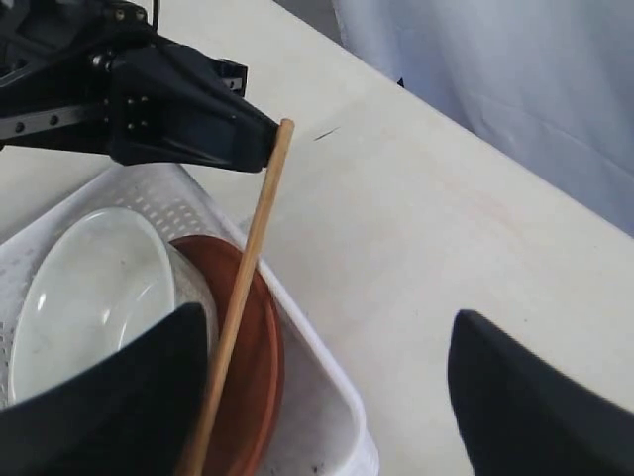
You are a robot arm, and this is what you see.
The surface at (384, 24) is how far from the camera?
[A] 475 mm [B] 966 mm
[B]
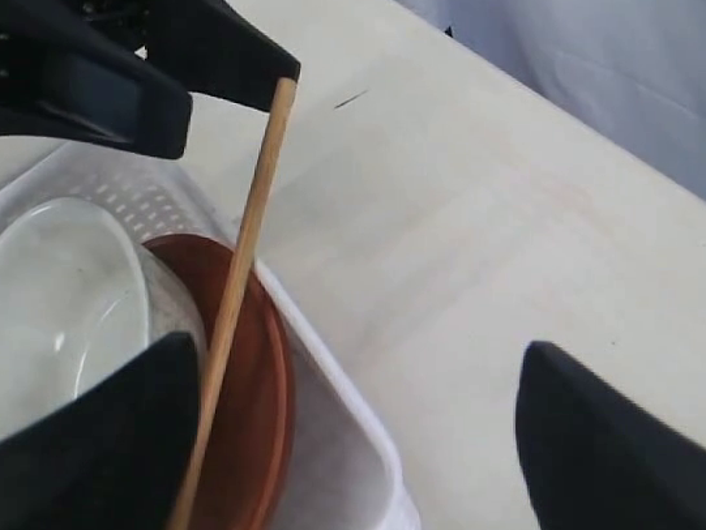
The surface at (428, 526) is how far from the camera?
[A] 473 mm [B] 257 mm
[B]
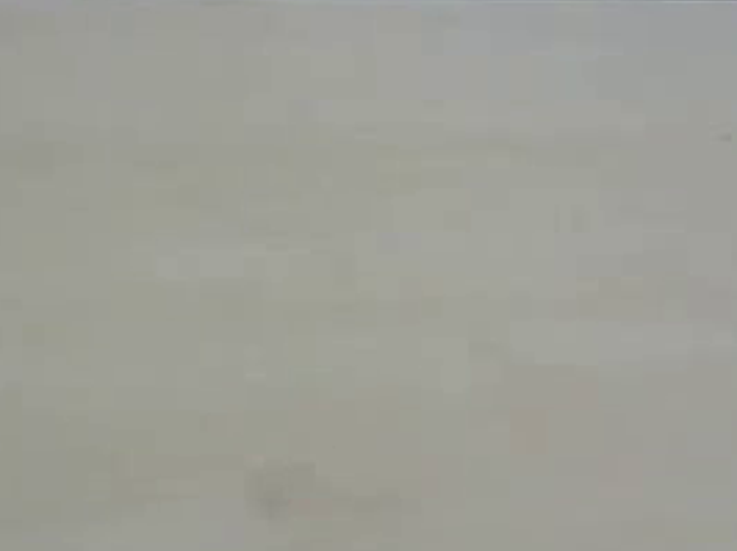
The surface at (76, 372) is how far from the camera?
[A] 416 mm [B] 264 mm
[A]
